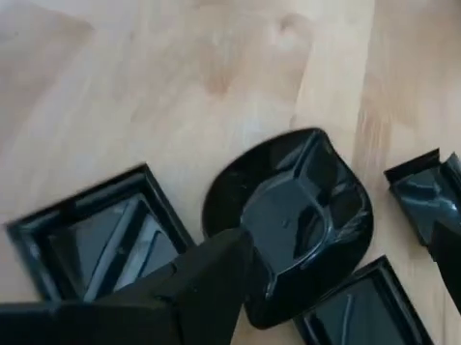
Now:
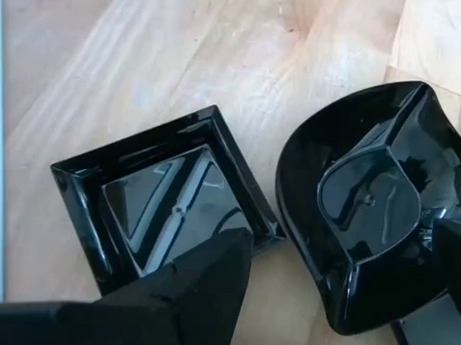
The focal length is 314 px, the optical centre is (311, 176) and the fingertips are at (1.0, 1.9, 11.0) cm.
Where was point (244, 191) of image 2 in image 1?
[175, 231]
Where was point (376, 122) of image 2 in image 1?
[282, 163]
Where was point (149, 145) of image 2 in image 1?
[91, 199]
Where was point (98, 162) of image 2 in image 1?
[46, 218]
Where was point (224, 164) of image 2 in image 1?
[157, 210]
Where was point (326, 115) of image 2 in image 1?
[241, 162]
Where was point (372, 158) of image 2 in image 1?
[284, 189]
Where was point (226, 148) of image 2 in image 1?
[157, 196]
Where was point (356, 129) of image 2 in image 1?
[266, 170]
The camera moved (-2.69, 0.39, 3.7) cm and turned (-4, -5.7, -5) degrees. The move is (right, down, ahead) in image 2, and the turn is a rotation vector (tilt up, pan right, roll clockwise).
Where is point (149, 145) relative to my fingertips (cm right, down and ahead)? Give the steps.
Same point in image 1: (91, 199)
Lens distortion: small, but the parallax is too slight for a reliable depth
Depth by eye ≈ 11.5 cm
Right of the camera = (x − centre x) × depth ÷ focal length = (149 − 311) × 11.5 ÷ 314 = -5.9 cm
Down from the camera = (y − centre y) × depth ÷ focal length = (145 − 176) × 11.5 ÷ 314 = -1.1 cm
From the fingertips = (right, down, depth) − fingertips = (-5.9, -1.1, 11.5) − (1.0, 1.9, 11.0) = (-6.9, -3.0, 0.5) cm
Is that point where the fingertips would close? no
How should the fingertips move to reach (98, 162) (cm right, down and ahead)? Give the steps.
Same point in image 1: (46, 218)
Lens distortion: small
Corrected for the turn = (46, 218) rotated by (4, 5.7, 5) degrees = (95, 174)
Disparity in y = 174 − 162 = 12 px
Pixels from centre = 174 − 176 = -2 px
Depth = (focal length × move down − pixels from centre × move ahead) ÷ disparity = (314 × 0.39 − (-2) × 3.7) ÷ 12 = (122.46 − (-7.4)) ÷ 12 = 129.86 ÷ 12 = 10.8 cm
Right of the camera = (x − centre x) × depth ÷ focal length = (98 − 311) × 10.8 ÷ 314 = -7.3 cm
Down from the camera = (y − centre y) × depth ÷ focal length = (162 − 176) × 10.8 ÷ 314 = -0.5 cm
From the fingertips = (right, down, depth) − fingertips = (-7.3, -0.5, 10.8) − (1.0, 1.9, 11.0) = (-8.3, -2.4, -0.2) cm
Is that point where the fingertips would close? no
